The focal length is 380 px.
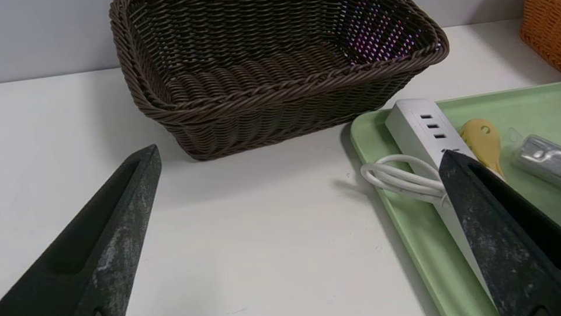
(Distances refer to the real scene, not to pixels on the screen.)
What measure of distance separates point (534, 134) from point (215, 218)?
35.9cm

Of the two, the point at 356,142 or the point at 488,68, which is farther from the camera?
the point at 488,68

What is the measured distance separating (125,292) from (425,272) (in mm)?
266

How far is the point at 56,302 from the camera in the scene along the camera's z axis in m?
0.065

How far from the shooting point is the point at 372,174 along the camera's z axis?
0.350 meters

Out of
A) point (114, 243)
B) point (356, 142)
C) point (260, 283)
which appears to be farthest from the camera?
point (356, 142)

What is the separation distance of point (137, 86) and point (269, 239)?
167mm

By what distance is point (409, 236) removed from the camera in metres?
0.329

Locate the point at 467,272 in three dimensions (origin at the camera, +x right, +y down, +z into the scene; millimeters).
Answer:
(154, 94, 310)

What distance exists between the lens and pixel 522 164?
1.274 feet

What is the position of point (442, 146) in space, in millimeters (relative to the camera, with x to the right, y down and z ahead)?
(152, -10, 358)

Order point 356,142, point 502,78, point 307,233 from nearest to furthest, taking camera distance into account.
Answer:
point 307,233 → point 356,142 → point 502,78

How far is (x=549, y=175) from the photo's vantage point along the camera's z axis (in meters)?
0.375

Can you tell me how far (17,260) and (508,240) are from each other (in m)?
0.353

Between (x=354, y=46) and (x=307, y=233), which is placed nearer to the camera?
(x=307, y=233)

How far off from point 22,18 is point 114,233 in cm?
43.7

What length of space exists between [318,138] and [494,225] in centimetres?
31.8

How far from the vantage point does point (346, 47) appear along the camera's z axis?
484 millimetres

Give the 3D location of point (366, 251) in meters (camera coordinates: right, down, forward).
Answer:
(0.073, 0.080, 0.321)

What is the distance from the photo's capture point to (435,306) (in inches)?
11.56

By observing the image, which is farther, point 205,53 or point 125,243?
point 205,53

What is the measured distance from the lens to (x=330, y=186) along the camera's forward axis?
0.366m

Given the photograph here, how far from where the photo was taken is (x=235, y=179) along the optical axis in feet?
1.205
